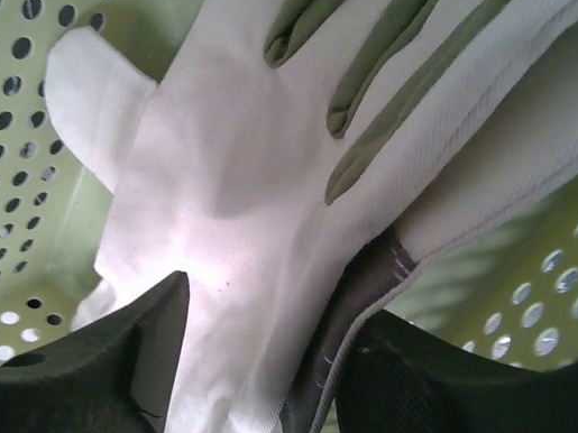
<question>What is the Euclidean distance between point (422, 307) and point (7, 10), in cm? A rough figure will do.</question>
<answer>17 centimetres</answer>
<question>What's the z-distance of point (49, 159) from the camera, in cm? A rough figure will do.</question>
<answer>19 centimetres</answer>
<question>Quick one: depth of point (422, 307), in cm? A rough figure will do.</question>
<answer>16 centimetres</answer>
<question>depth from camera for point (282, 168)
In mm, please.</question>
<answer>154 millimetres</answer>
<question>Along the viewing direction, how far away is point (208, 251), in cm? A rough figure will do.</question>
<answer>17 centimetres</answer>
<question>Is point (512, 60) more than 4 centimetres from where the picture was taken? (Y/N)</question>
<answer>Y</answer>
